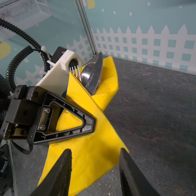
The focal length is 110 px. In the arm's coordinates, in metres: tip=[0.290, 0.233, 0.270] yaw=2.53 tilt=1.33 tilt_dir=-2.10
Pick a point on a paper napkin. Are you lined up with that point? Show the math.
Paper napkin: at (88, 169)
Going straight down, the gripper lands at: (102, 168)
Offset right in the picture ≈ -0.016 m
Offset up in the picture ≈ 0.001 m
Picture right, in the arm's axes = (cos(yaw), sin(yaw)) = (cos(2.53), sin(2.53)) = (-0.819, 0.574)
Picture up, in the arm's axes = (-sin(yaw), cos(yaw)) = (-0.574, -0.819)
Move = offset right × picture right + offset up × picture up = -0.016 × (-0.819, 0.574) + 0.001 × (-0.574, -0.819) = (0.013, -0.010) m
New position = tip + move = (0.290, 0.233) + (0.013, -0.010) = (0.303, 0.223) m
Length of the move = √(0.013² + (-0.010)²) = 0.016 m
Lined up (within 0.02 m)? 0.016 < 0.02, so yes
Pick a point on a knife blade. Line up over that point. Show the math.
Knife blade: at (96, 71)
Going straight down, the gripper lands at: (102, 168)
Offset right in the picture ≈ 0.010 m, ignoring height (the point only appears left of the landing spot because of the viewpoint)
Offset up in the picture ≈ 0.095 m
Picture right, in the arm's axes = (cos(yaw), sin(yaw)) = (cos(2.53), sin(2.53)) = (-0.819, 0.574)
Picture up, in the arm's axes = (-sin(yaw), cos(yaw)) = (-0.574, -0.819)
Move = offset right × picture right + offset up × picture up = 0.010 × (-0.819, 0.574) + 0.095 × (-0.574, -0.819) = (-0.063, -0.072) m
New position = tip + move = (0.290, 0.233) + (-0.063, -0.072) = (0.227, 0.161) m
Length of the move = √((-0.063)² + (-0.072)²) = 0.096 m
Lined up before the move (within 0.02 m)? 0.096 ≥ 0.02, so no
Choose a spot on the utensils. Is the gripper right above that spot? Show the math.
Utensils: at (88, 76)
Going straight down, the gripper lands at: (102, 168)
Offset right in the picture ≈ -0.003 m
Offset up in the picture ≈ 0.095 m
Picture right, in the arm's axes = (cos(yaw), sin(yaw)) = (cos(2.53), sin(2.53)) = (-0.819, 0.574)
Picture up, in the arm's axes = (-sin(yaw), cos(yaw)) = (-0.574, -0.819)
Move = offset right × picture right + offset up × picture up = -0.003 × (-0.819, 0.574) + 0.095 × (-0.574, -0.819) = (-0.052, -0.080) m
New position = tip + move = (0.290, 0.233) + (-0.052, -0.080) = (0.238, 0.153) m
Length of the move = √((-0.052)² + (-0.080)²) = 0.095 m
Lined up (within 0.02 m)? 0.095 ≥ 0.02, so no
